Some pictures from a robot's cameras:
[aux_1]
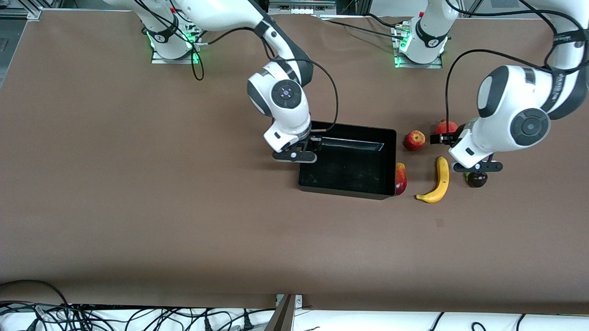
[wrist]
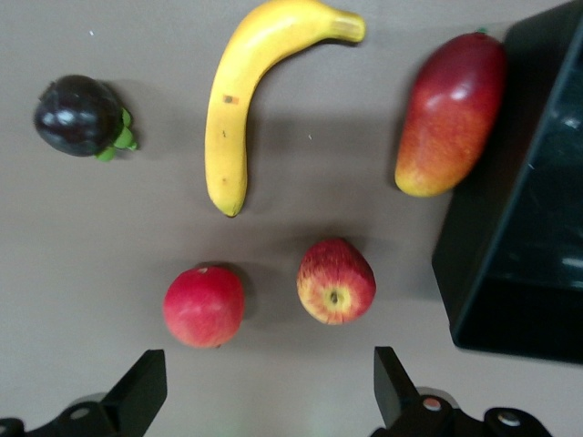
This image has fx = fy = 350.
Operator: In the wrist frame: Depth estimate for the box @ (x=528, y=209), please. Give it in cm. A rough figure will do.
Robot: ~32 centimetres
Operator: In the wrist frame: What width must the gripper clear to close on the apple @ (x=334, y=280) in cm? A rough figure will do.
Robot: ~7 centimetres
